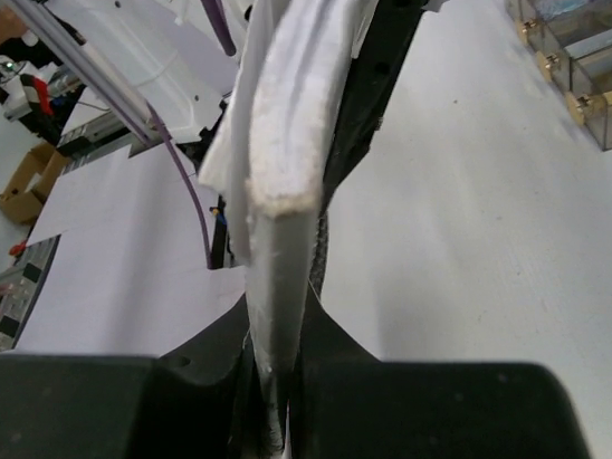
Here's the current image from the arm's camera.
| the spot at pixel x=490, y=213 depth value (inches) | 18 |
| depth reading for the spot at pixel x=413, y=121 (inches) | 23 |
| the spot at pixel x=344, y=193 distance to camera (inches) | 22 |
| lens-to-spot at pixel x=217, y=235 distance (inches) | 25 |
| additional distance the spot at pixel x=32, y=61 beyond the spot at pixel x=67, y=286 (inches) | 17 |
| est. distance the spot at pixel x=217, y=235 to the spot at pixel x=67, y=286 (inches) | 13 |
